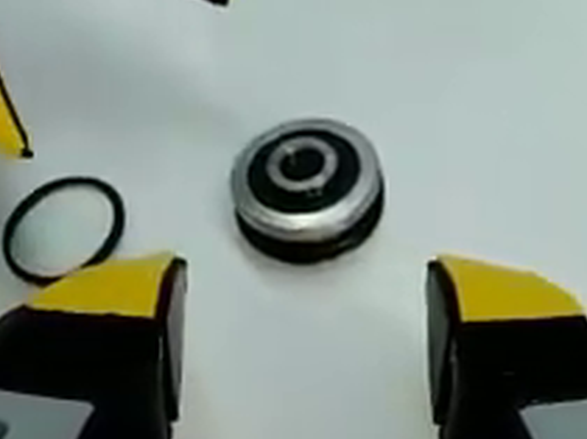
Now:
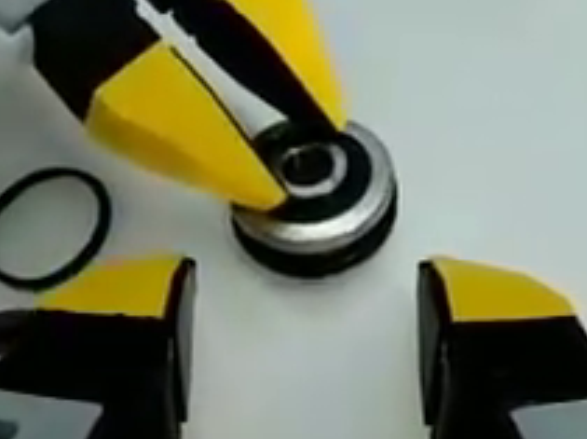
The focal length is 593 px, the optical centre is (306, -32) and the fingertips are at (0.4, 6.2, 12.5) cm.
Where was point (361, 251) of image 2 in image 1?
[353, 238]
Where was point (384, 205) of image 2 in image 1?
[372, 196]
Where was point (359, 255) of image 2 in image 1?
[351, 242]
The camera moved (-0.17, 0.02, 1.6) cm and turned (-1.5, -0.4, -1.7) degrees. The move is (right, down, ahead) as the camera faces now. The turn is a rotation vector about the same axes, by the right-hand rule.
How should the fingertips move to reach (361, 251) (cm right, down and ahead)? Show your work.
Same point in image 1: (353, 238)
Lens distortion: large, but it has little effect on this depth
Corrected for the turn = (353, 238) rotated by (1.5, 0.4, 1.7) degrees = (349, 221)
Parallax in y = 221 − 251 = -30 px
Pixels from centre = 221 − (-32) = 253 px
Depth = (focal length × move down − pixels from centre × move ahead) ÷ parallax = (593 × 0.02 − 253 × 1.6) ÷ (-30) = (11.86 − 404.8) ÷ (-30) = -392.94 ÷ (-30) = 13.1 cm
Right of the camera ≈ 1.3 cm
Down from the camera ≈ 6.8 cm
From the fingertips = (right, down, depth) − fingertips = (1.3, 6.8, 13.1) − (0.4, 6.2, 12.5) = (0.9, 0.6, 0.6) cm
Between the fingers? maybe
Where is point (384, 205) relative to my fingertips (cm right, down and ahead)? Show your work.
Same point in image 1: (372, 196)
Lens distortion: large, but it has little effect on this depth
Corrected for the turn = (372, 196) rotated by (1.5, 0.4, 1.7) degrees = (369, 180)
Parallax in y = 180 − 205 = -25 px
Pixels from centre = 180 − (-32) = 212 px
Depth = (focal length × move down − pixels from centre × move ahead) ÷ parallax = (593 × 0.02 − 212 × 1.6) ÷ (-25) = (11.86 − 339.2) ÷ (-25) = -327.34 ÷ (-25) = 13.1 cm
Right of the camera ≈ 1.8 cm
Down from the camera ≈ 5.6 cm
From the fingertips = (right, down, depth) − fingertips = (1.8, 5.6, 13.1) − (0.4, 6.2, 12.5) = (1.4, -0.6, 0.6) cm
Between the fingers? maybe
